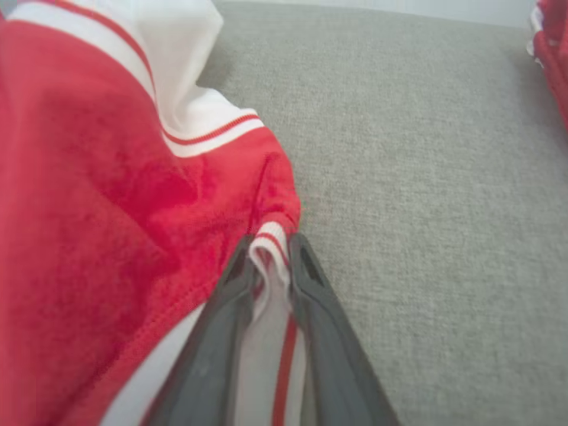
Input: How far is the spot at x=425, y=178 from me, looking through this camera?
Output: 12.1cm.
Input: How far is the spot at x=320, y=28 from me, looking through this camera?
Output: 19.5cm.
Input: How far is the spot at x=496, y=44 from me, looking through this camera?
Output: 18.5cm.
Input: How far is the spot at x=435, y=163 from me, looking through this camera?
Output: 12.5cm.
Input: How far is the spot at x=320, y=71 from me, looking through this camera?
Output: 16.4cm.
Input: How far is the spot at x=353, y=93 from me, looking through this camera?
Output: 15.2cm.
